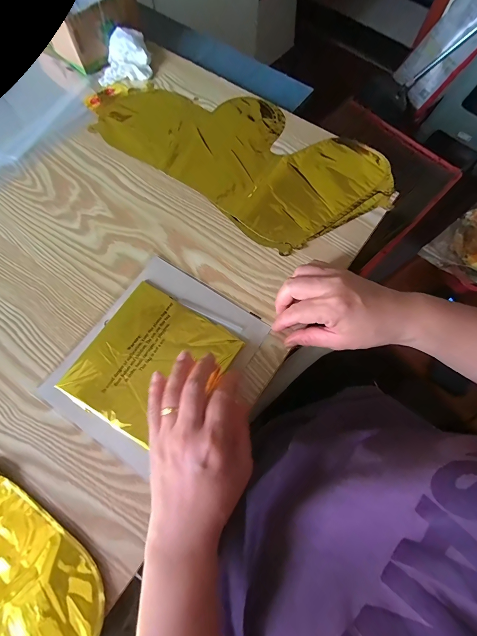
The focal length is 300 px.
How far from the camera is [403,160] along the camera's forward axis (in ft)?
2.65

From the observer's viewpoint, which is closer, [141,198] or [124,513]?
[124,513]

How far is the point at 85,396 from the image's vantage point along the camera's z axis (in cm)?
30.1

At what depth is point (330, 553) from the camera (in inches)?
8.63

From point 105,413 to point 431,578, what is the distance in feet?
0.91

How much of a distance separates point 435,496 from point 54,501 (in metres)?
0.31

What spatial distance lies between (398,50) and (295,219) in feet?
6.92

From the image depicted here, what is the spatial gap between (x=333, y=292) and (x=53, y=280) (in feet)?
1.04

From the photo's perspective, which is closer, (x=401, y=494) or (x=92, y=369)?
(x=401, y=494)

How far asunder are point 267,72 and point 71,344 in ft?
1.80

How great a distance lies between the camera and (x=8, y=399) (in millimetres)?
309

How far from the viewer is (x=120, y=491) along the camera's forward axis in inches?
10.99

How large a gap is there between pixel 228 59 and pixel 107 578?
740 millimetres

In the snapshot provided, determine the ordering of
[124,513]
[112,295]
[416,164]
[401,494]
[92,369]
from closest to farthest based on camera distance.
[401,494]
[124,513]
[92,369]
[112,295]
[416,164]

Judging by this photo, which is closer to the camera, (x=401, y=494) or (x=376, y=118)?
(x=401, y=494)

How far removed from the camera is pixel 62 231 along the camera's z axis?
380mm

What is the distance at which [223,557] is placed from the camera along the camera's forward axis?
35.8cm

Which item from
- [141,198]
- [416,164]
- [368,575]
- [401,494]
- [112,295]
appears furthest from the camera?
[416,164]

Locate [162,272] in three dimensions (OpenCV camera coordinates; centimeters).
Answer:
(-9.0, -5.4, 35.6)

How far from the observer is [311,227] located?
377mm

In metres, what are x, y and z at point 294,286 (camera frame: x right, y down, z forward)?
(0.054, -0.031, 0.292)

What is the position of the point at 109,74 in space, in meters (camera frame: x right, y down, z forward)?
(-0.201, -0.381, 0.470)

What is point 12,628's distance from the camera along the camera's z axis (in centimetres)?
24.0
